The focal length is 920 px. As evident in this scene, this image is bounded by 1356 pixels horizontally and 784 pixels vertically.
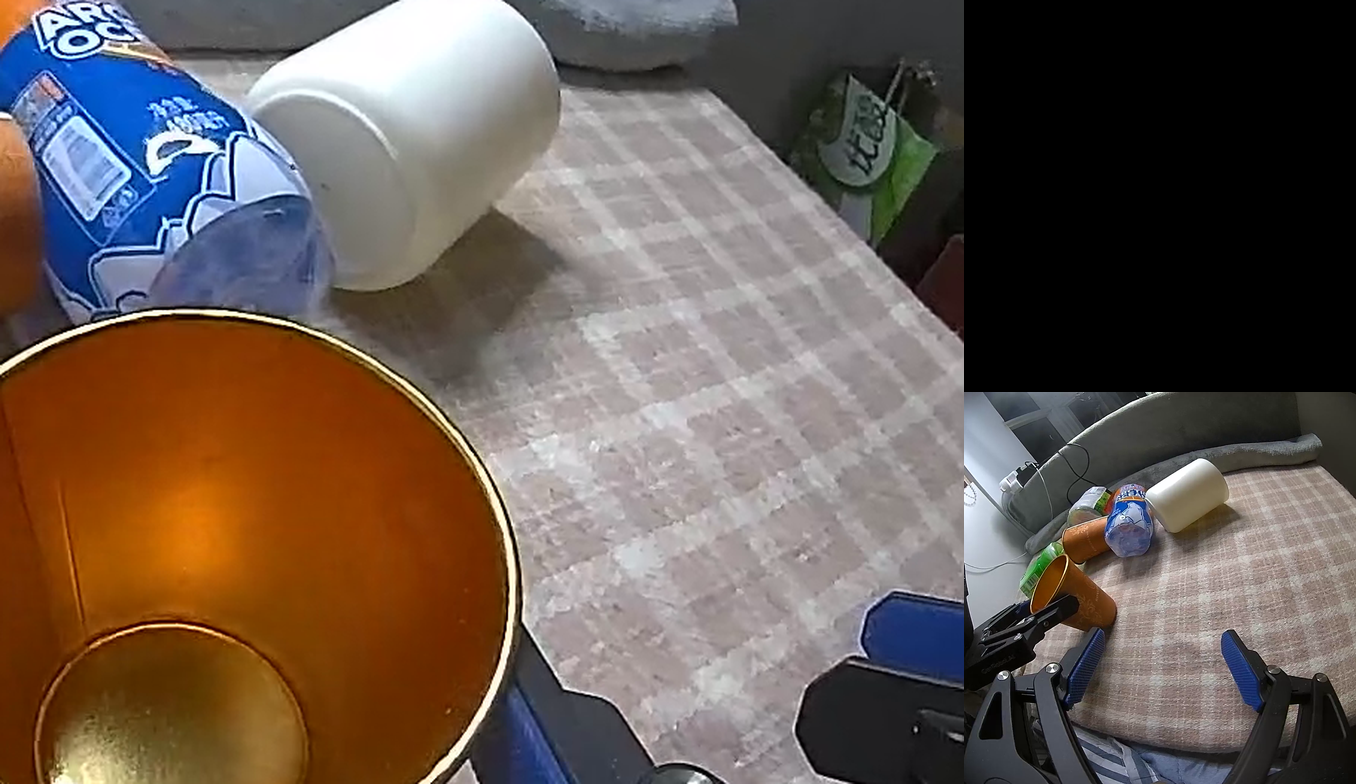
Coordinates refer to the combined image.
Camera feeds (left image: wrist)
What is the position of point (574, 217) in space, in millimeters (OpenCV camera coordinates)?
(38, -67, 357)

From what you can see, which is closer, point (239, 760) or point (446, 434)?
point (446, 434)

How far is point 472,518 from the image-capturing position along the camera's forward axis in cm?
11.8

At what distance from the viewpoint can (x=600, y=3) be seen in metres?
0.435

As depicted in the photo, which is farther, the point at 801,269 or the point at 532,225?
the point at 801,269

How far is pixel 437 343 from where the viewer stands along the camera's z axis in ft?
0.908

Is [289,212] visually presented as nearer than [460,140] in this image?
Yes

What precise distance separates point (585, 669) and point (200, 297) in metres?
0.126

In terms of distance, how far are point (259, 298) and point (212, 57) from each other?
18.5 centimetres

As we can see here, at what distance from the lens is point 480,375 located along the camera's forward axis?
0.901ft

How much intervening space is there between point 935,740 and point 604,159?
31.9 cm

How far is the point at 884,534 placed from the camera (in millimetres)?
298

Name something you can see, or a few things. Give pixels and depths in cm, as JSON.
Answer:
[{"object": "orange-gold cup", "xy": [211, 591], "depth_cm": 15.2}, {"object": "white jar", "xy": [418, 128], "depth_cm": 23.5}, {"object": "blue-and-orange bottle", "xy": [136, 143], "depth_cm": 19.0}]

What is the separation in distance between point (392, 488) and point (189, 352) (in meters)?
0.034

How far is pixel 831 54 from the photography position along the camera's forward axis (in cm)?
71.2

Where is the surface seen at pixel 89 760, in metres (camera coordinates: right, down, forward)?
(-0.064, 0.065, 0.140)

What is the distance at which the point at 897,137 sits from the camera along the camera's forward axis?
2.287ft

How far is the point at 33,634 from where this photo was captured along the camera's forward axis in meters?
0.128
